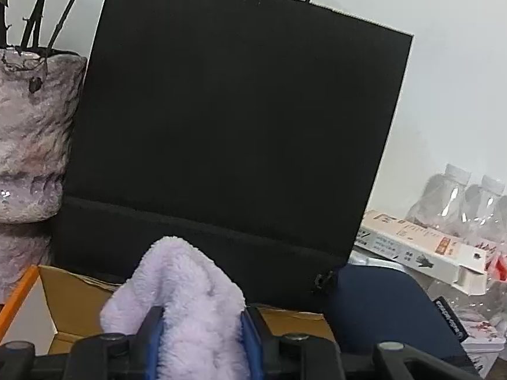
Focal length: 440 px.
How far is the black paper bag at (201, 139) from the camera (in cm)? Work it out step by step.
Actual span ≈ 25.0 cm
Edge pixels: (77, 108), (372, 182)
Span in the image = sqrt((372 - 77)^2 + (182 - 108)^2) = 304 px
Distance from the camera = focal length * actual span / span in the image = 440 * 25.0 / 304 = 36.2 cm
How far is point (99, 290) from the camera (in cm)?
34.9
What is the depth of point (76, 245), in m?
0.362
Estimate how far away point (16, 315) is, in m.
0.281
